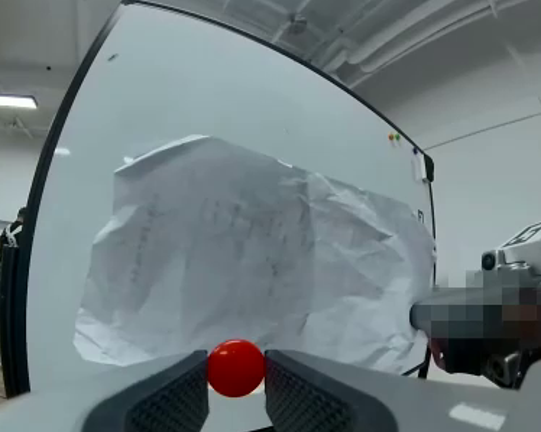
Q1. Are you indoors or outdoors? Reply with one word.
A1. Indoors

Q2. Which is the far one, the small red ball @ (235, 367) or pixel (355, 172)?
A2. pixel (355, 172)

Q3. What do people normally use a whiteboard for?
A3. It is used for writing and drawing with markers that can be wiped off.

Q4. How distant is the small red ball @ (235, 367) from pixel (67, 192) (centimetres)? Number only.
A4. 33.6

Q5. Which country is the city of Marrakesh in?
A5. Marrakesh is in Morocco.

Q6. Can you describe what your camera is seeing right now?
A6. My gripper is holding a red ball in front of a large whiteboard with a big, crumpled, whitish sheet across it, and there is some dark equipment on the right.

